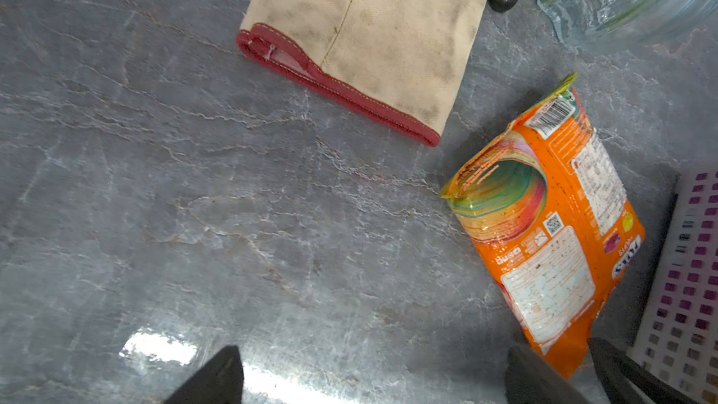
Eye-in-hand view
How far would my fingertips travel in a straight line to get to the orange bag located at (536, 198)?
A. 153 mm B. 74 mm
Answer: A
